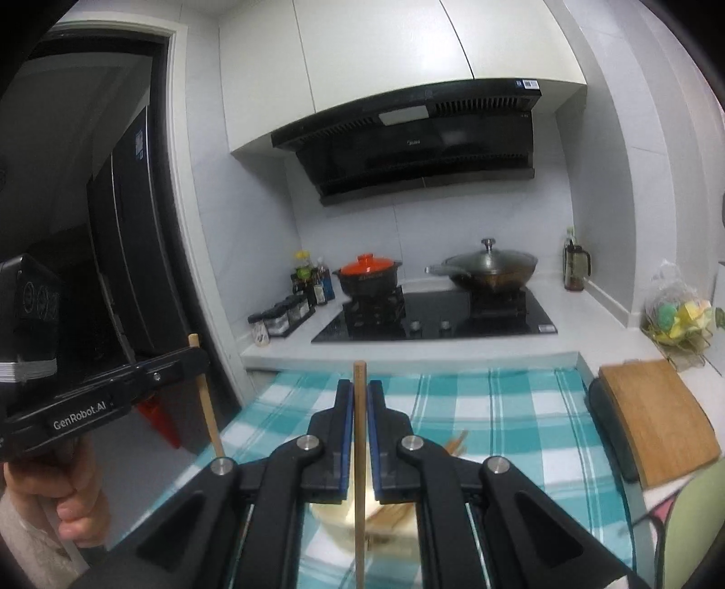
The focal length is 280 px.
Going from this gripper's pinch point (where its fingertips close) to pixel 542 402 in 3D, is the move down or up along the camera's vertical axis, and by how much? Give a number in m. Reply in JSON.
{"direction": "down", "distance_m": 0.157}

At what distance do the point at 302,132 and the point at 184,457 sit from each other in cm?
200.3

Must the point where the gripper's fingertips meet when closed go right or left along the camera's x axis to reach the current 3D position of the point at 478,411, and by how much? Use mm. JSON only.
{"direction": "right", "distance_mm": 254}

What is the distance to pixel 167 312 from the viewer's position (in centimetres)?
90.5

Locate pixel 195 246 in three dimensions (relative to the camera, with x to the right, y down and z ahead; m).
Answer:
(-0.499, -0.205, 0.735)

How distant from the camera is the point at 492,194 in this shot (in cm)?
95.5

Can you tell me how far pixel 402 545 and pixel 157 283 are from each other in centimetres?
111.7

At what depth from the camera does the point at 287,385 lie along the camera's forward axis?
0.774 m

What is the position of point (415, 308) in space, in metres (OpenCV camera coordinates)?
(0.209, -0.018, 0.999)

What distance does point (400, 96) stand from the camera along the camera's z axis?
0.621 meters

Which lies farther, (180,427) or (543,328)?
(180,427)

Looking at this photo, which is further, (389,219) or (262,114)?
(389,219)

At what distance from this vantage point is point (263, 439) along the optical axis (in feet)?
1.861

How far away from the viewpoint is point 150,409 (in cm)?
139.4

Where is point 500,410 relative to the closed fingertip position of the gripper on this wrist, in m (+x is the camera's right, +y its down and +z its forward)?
(0.299, 0.168, 0.375)

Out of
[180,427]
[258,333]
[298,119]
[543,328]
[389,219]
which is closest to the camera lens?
[543,328]

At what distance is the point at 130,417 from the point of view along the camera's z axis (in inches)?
72.98

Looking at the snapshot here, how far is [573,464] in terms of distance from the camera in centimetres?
31.4

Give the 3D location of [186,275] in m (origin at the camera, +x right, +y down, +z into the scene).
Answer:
(-0.543, -0.119, 0.759)

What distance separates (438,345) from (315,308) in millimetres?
641

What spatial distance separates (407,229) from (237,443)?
1005 millimetres

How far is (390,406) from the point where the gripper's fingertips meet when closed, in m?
0.519

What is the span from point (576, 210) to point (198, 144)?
1.425m

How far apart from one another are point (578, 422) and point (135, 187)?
5.030ft

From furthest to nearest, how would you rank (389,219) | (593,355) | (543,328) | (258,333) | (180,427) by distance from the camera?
1. (180,427)
2. (389,219)
3. (258,333)
4. (543,328)
5. (593,355)

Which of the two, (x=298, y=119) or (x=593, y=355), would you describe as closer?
(x=593, y=355)

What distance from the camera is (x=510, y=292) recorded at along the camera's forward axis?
0.779 m
